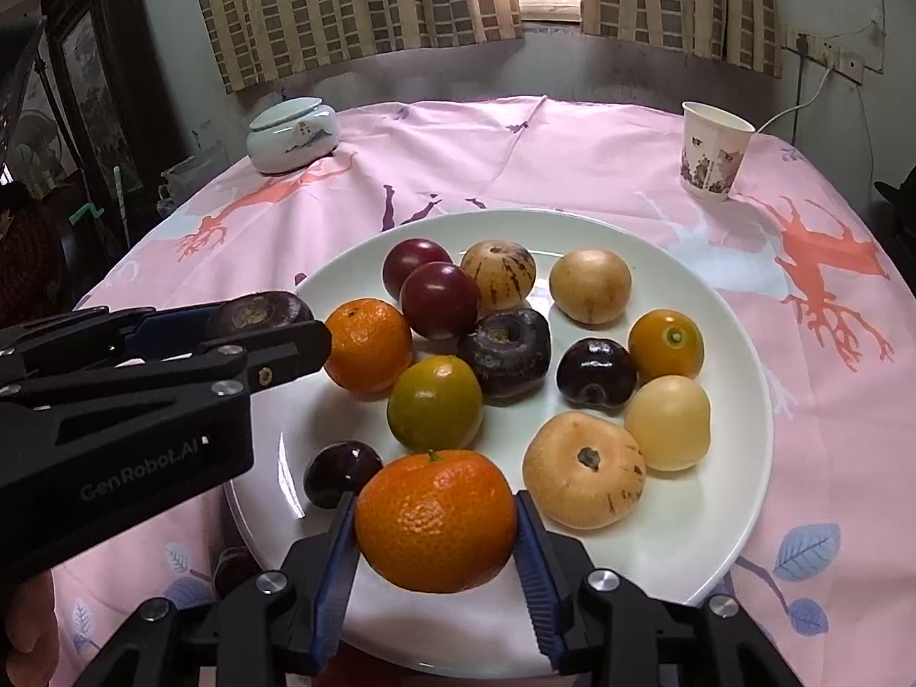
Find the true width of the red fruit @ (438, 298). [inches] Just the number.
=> 1.5
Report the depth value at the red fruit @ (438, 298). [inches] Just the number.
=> 7.6
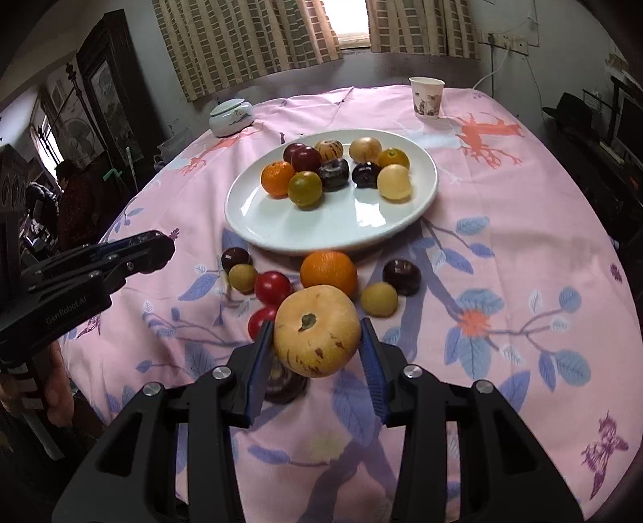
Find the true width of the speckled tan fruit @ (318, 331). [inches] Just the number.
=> 1.6
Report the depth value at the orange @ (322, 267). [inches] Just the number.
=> 7.1
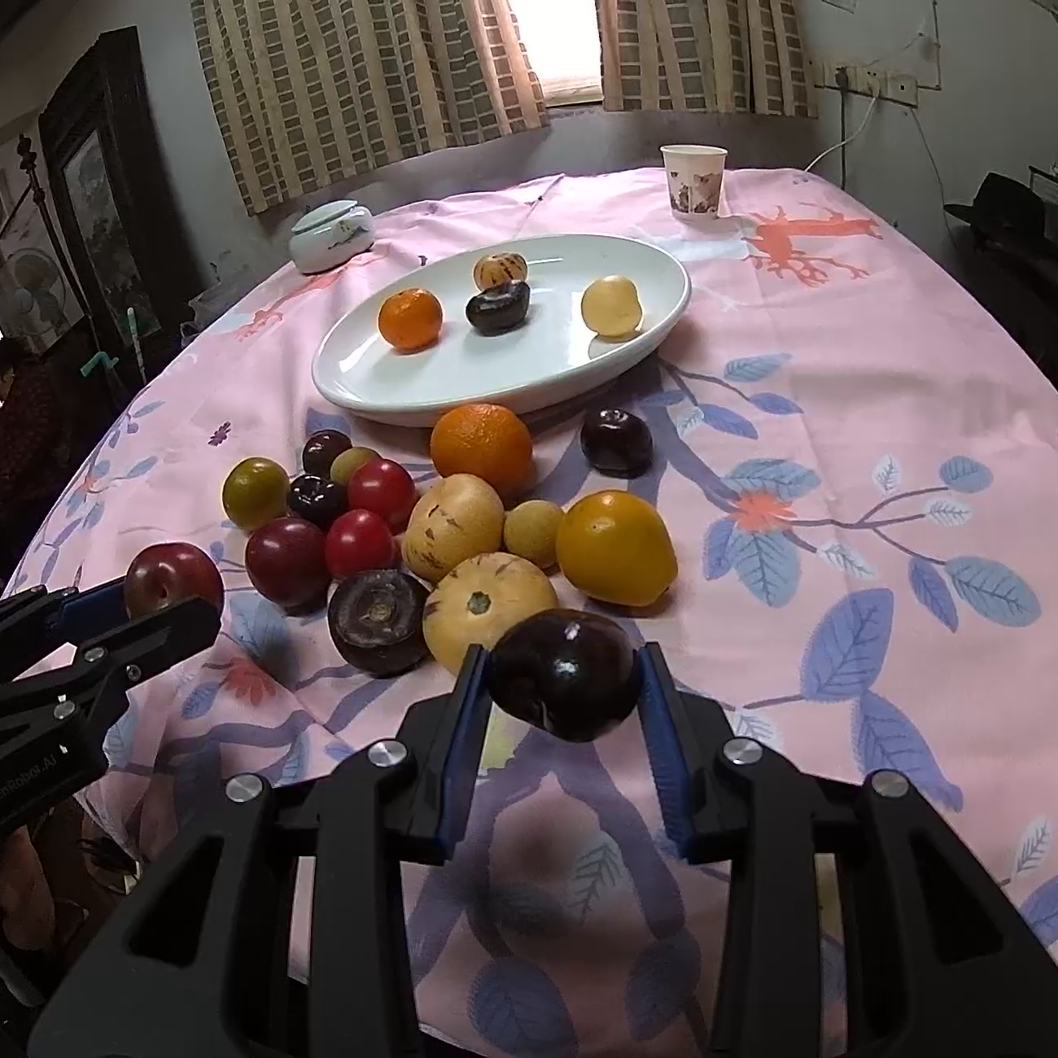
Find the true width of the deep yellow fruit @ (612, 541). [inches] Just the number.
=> 1.6
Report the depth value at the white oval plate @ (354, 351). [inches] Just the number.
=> 12.9
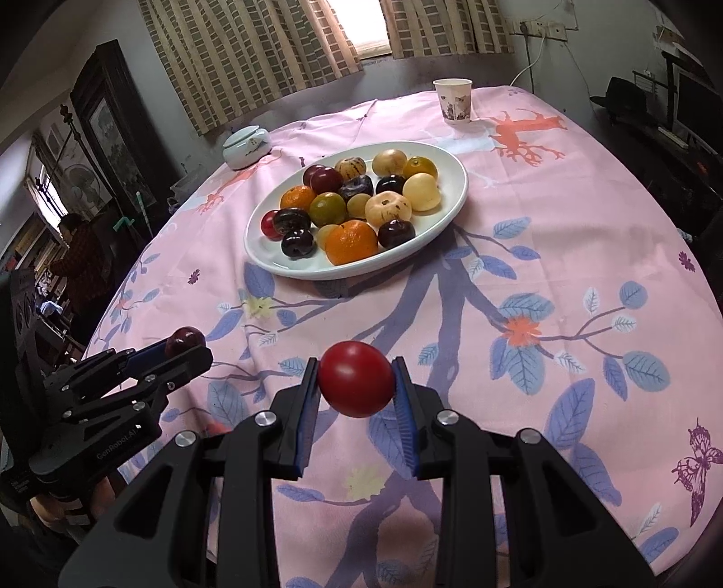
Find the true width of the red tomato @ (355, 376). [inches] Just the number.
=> 1.2
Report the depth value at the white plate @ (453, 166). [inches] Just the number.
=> 10.7
